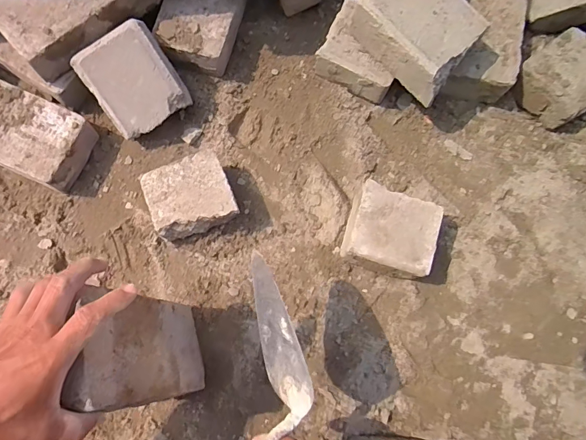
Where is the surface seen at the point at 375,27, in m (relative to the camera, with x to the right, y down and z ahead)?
(0.104, -0.246, 0.533)

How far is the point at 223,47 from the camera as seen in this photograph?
58.1 centimetres

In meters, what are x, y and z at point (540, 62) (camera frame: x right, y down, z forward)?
(0.344, -0.220, 0.602)

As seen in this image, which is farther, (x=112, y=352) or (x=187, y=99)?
(x=187, y=99)

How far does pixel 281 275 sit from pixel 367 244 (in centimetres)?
12.6

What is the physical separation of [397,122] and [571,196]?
25.7 cm

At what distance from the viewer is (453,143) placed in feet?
2.043

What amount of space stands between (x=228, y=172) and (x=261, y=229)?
9.8 centimetres

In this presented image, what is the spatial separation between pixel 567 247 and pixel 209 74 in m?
0.568

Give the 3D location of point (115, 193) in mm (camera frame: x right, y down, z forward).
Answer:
(-258, -39, 573)

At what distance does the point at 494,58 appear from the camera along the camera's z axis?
0.586 meters

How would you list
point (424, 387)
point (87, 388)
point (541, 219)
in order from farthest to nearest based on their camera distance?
point (541, 219), point (424, 387), point (87, 388)

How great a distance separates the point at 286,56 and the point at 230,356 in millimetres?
455

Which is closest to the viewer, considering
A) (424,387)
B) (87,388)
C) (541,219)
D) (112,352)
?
(87,388)

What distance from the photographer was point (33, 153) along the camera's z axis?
1.719 ft

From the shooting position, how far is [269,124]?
0.615 metres

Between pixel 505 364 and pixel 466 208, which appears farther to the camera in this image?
pixel 466 208

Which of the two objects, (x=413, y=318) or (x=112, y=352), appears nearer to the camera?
(x=112, y=352)

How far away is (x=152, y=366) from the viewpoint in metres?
0.405

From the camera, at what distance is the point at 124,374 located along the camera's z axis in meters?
0.357

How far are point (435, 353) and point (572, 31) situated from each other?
1.618ft

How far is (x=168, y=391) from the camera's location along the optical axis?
1.356 ft

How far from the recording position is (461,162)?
61.8cm
